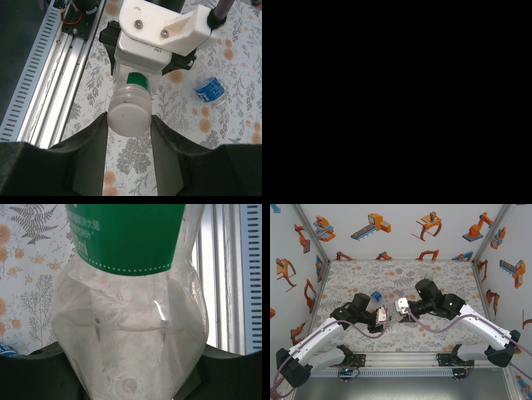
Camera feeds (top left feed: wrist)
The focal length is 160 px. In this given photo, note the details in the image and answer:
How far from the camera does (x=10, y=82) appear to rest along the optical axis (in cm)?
37.5

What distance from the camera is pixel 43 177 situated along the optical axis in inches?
1.80

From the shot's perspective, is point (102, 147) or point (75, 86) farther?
point (75, 86)

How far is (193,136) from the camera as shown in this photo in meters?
0.465

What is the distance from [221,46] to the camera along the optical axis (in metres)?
0.538

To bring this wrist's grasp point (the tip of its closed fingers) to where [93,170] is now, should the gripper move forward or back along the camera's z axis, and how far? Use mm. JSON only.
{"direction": "back", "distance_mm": 59}

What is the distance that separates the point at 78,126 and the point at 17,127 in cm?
13.4

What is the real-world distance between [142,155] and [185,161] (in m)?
0.390

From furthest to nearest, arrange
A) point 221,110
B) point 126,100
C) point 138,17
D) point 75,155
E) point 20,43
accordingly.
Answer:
point 221,110, point 20,43, point 126,100, point 138,17, point 75,155

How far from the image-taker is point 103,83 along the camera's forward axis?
0.427 meters

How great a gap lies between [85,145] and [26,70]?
1.305 feet

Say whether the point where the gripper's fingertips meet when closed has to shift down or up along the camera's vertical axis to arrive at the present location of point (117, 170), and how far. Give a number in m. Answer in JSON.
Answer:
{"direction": "down", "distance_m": 0.164}

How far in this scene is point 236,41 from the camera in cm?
55.8

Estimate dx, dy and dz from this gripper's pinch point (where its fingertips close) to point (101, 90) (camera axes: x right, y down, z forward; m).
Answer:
(-0.077, -0.037, 0.273)

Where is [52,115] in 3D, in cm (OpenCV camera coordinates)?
(-19.1, 4.3, 38.6)

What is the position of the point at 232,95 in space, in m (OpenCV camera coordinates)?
(0.327, -0.007, 0.520)

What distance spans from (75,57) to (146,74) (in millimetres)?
304

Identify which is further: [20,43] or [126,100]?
[20,43]

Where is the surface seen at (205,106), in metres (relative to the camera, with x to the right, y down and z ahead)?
(0.226, 0.028, 0.490)

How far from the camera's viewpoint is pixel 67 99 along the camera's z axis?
400 mm

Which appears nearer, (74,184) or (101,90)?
(74,184)

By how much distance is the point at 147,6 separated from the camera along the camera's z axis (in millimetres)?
117

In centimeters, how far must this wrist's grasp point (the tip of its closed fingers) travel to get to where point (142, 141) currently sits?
29.7

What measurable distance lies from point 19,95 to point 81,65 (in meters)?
0.160

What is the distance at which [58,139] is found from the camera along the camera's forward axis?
0.381m

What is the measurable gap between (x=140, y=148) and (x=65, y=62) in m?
0.300

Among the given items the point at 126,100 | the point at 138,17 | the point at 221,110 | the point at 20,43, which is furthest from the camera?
the point at 221,110
